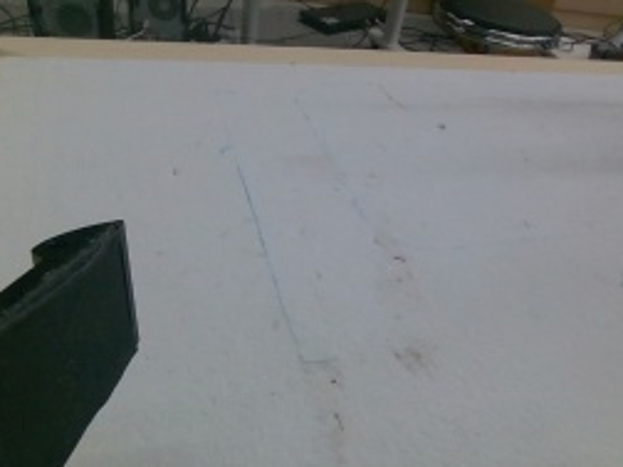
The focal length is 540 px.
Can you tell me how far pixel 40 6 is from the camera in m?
1.304

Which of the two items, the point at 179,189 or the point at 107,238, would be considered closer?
the point at 107,238

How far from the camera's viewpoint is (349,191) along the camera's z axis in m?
0.288

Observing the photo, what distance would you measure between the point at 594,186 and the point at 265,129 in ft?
0.684

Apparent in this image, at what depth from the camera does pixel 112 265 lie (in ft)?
0.277

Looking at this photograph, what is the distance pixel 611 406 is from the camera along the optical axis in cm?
20.3

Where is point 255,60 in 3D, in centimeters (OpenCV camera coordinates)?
(-4.3, -13.4, 41.2)

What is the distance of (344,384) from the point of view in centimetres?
19.6

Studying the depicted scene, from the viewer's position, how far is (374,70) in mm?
417

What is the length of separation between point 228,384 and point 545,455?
0.368 ft

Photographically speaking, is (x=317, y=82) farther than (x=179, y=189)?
Yes

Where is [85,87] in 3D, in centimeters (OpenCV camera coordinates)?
(-13.9, -9.0, 33.4)

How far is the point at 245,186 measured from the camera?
27.8 cm

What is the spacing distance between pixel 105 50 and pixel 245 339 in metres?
0.294

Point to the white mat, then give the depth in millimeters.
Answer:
(369,290), 233 millimeters

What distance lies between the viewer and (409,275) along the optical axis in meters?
0.244

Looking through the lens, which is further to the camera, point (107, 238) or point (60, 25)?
point (60, 25)

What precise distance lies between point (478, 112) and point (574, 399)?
0.240 meters
